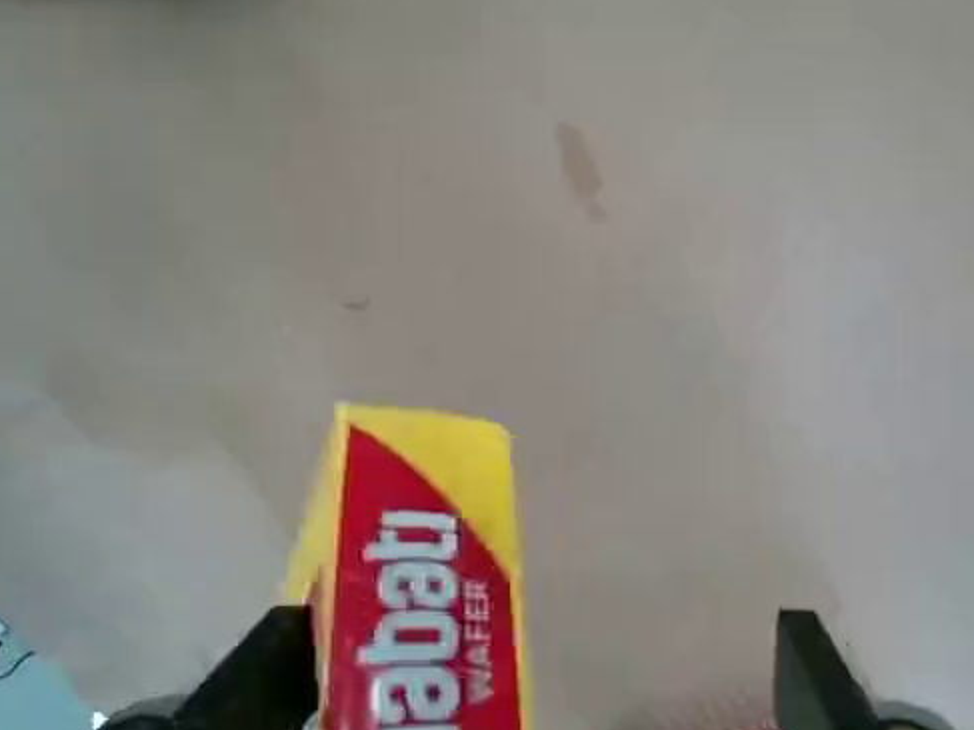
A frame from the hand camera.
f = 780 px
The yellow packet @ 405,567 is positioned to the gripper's left.
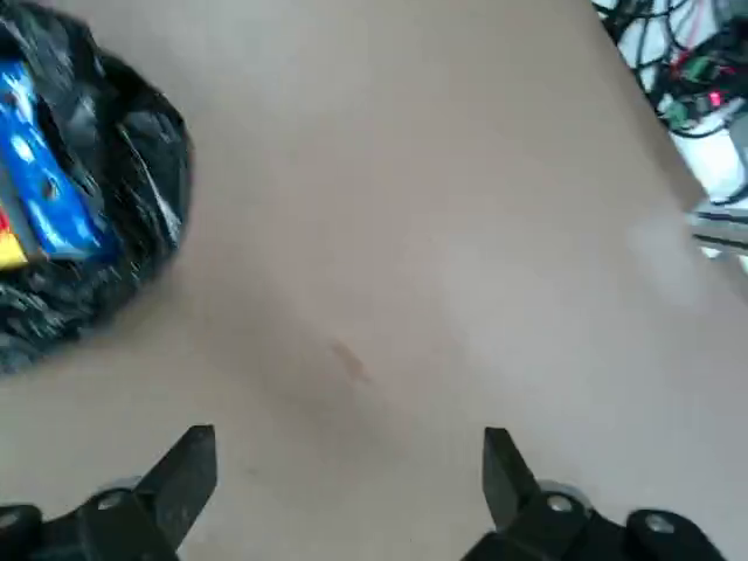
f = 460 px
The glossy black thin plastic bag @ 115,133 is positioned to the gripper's left.
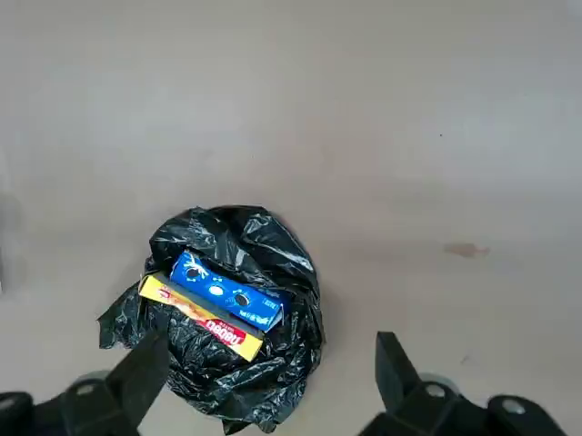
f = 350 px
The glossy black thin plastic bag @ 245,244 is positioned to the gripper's left.
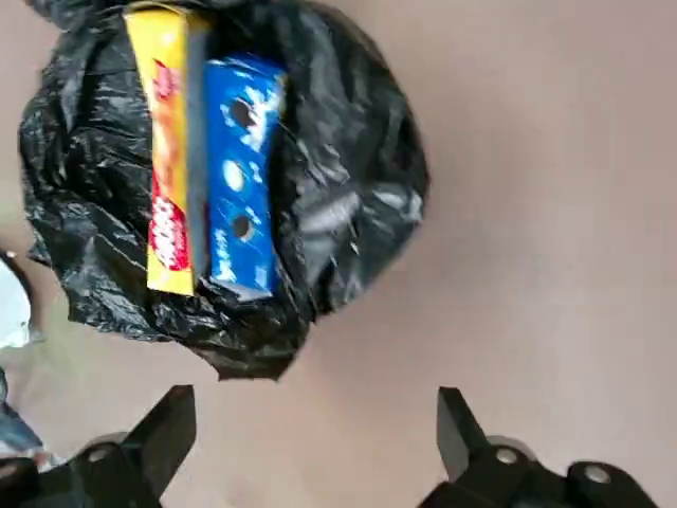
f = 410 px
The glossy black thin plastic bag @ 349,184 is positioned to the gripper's right.
